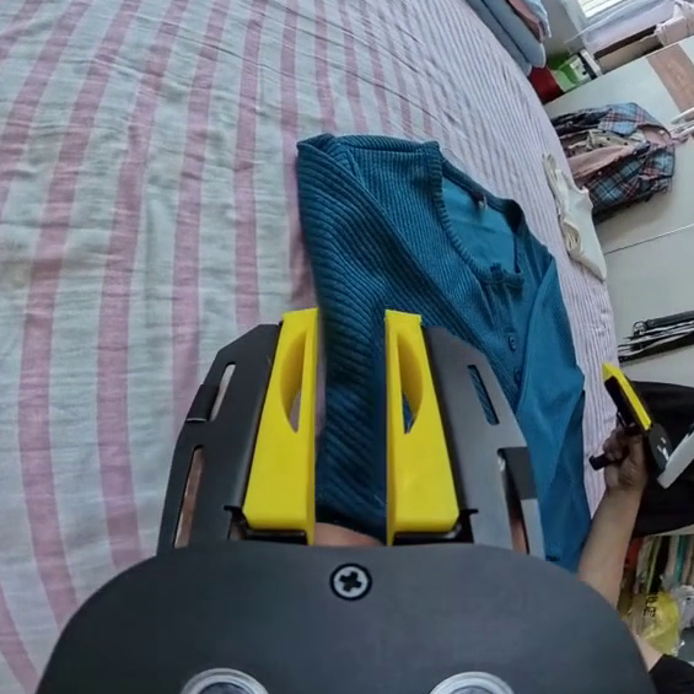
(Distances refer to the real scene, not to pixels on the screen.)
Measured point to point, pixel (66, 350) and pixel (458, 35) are 1.15 m apart.
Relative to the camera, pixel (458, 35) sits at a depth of 0.70 m.
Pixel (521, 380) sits 0.46 m from the camera.
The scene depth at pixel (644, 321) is 1.63 m.
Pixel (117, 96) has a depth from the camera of 0.18 m.
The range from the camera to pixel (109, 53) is 0.17 m.
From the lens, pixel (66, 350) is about 0.16 m away.
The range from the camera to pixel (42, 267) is 0.15 m.
